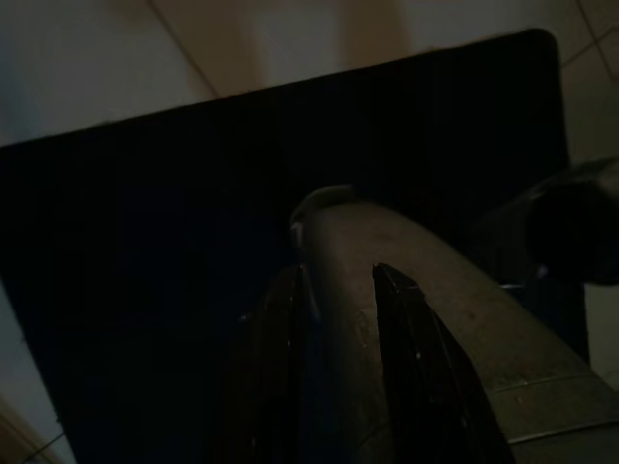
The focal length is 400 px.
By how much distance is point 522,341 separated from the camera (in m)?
0.113

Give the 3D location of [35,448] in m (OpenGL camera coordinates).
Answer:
(-0.390, -0.306, -0.555)

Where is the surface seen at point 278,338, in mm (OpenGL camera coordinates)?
(-7, -22, -79)

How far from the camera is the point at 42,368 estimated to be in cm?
54.7

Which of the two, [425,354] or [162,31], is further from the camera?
[162,31]

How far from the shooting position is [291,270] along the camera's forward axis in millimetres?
104

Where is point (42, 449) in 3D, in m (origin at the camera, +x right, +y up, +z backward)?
(-0.380, -0.307, -0.554)

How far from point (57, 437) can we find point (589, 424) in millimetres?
676

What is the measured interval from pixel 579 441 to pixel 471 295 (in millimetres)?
50

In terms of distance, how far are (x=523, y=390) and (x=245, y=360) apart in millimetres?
72

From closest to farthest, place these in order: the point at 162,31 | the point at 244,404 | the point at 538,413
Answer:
the point at 244,404 → the point at 538,413 → the point at 162,31

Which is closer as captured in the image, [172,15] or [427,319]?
[427,319]

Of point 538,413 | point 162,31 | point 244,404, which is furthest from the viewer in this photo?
point 162,31

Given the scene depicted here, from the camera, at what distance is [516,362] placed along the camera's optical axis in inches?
4.13

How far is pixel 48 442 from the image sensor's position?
0.555 m

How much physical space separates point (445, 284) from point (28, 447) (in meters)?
0.674

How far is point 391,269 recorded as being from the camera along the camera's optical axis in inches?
4.20

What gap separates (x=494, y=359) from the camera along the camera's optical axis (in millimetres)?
106

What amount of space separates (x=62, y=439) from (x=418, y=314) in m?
0.662

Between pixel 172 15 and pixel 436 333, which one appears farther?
pixel 172 15

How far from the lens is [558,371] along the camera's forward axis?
0.339ft

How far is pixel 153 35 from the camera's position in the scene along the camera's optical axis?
0.567 metres

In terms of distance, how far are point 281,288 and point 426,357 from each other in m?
0.036
